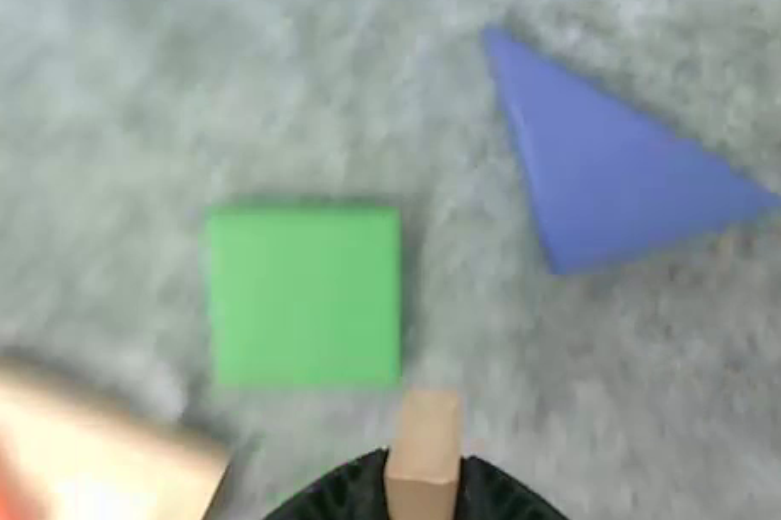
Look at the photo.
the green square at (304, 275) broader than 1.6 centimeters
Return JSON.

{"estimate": true}

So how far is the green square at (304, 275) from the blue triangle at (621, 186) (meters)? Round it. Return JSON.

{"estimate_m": 0.06}

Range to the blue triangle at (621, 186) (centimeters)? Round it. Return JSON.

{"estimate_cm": 15}

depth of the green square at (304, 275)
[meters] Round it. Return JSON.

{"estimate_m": 0.15}

